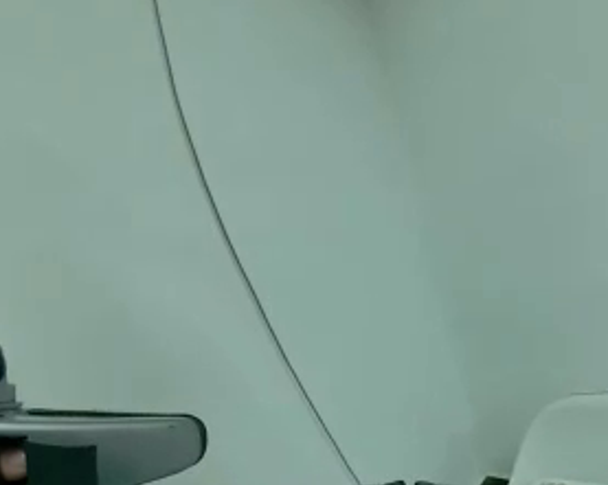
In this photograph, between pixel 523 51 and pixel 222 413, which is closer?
pixel 222 413

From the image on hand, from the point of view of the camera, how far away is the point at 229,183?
77.1 centimetres

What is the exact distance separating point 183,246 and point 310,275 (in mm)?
295

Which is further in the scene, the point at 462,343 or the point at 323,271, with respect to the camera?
the point at 462,343

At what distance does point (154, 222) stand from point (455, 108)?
3.029 ft

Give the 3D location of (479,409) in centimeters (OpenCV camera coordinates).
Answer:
(62.7, 60.7, 99.0)

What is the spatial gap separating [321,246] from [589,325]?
2.608ft

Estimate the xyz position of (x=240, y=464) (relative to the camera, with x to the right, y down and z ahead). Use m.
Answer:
(-0.153, 0.428, 0.588)

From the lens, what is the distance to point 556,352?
30.04 inches

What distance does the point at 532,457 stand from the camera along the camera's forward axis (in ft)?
1.700

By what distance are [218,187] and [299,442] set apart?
58.2 centimetres

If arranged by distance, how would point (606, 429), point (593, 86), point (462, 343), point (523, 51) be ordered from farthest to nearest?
point (462, 343)
point (523, 51)
point (593, 86)
point (606, 429)

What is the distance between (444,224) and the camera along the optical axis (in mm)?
1075

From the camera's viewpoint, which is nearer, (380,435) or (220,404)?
(220,404)

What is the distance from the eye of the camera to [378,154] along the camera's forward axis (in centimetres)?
109.0

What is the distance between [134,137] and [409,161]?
2.823 feet

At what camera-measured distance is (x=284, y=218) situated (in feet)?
2.706

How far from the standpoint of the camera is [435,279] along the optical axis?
3.610 ft

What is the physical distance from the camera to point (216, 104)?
2.653ft

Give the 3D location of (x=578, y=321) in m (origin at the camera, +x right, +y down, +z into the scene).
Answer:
(0.772, 0.195, 0.711)

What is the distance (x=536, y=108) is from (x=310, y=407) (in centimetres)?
101.3

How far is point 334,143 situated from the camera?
38.85 inches

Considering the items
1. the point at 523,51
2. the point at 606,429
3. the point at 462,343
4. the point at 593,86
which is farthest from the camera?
the point at 462,343
